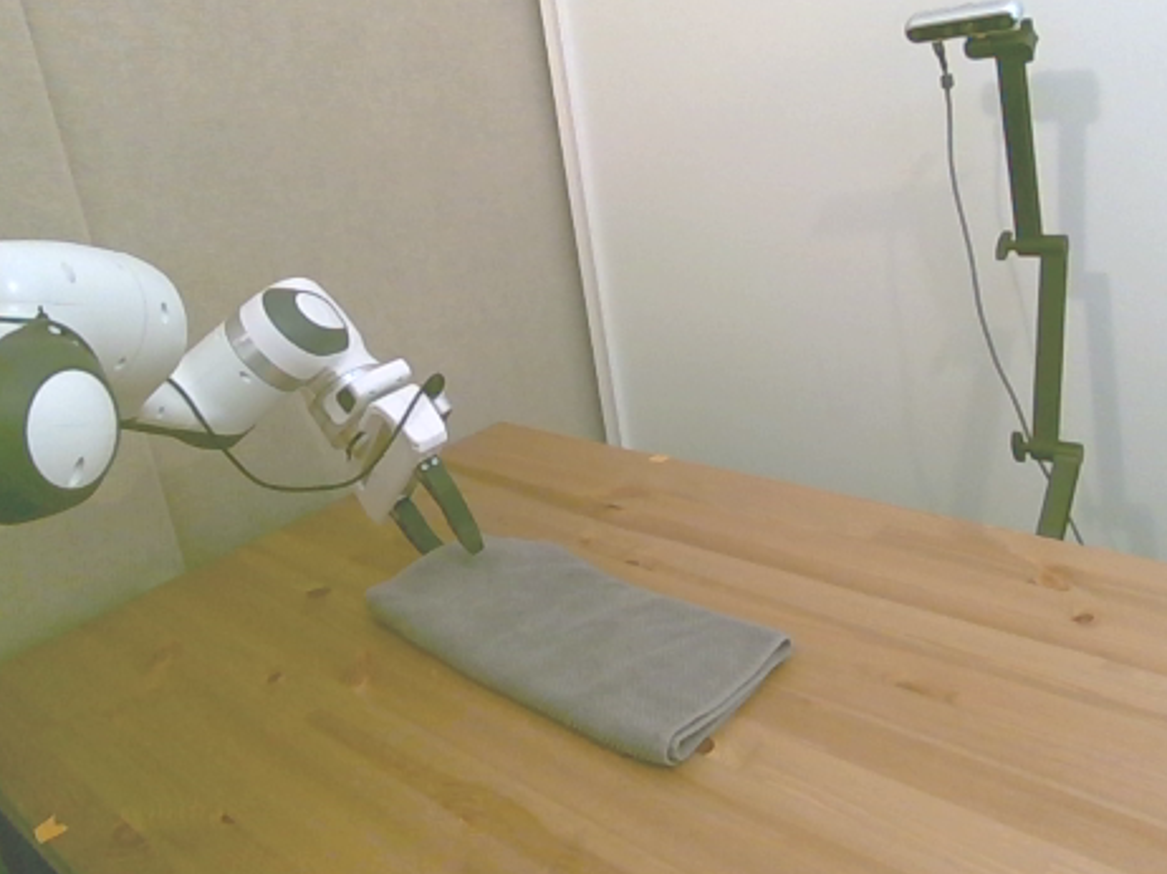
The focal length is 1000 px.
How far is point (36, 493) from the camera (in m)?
0.55
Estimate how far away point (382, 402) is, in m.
0.95
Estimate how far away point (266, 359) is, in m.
0.93
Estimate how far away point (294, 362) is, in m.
0.94
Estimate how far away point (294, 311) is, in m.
0.94
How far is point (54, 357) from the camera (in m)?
0.57
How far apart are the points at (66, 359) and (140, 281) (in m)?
0.15
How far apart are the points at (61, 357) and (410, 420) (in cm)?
39.4
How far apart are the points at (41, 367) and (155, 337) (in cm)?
16.6
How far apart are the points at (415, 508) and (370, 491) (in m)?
0.05
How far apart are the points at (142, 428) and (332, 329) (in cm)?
18.6
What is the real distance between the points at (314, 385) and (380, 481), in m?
0.12
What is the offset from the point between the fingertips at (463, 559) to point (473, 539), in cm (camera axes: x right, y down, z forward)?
1.6, -2.8, -3.5
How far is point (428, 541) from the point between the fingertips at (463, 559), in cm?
5.8
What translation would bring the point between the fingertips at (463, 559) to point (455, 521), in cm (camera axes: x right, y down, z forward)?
0.0, -4.6, -3.7
